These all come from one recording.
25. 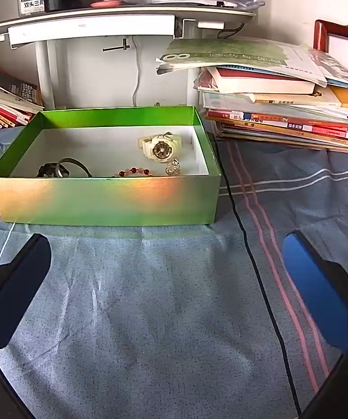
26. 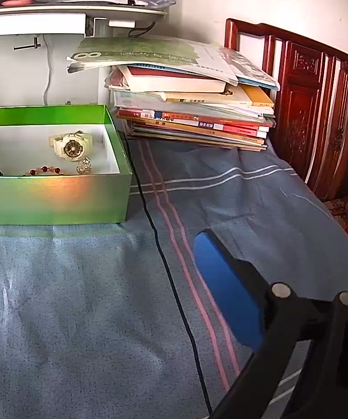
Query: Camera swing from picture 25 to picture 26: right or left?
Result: Right.
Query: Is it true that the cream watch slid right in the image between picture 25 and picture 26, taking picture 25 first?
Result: No.
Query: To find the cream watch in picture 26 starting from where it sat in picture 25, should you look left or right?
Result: Left.
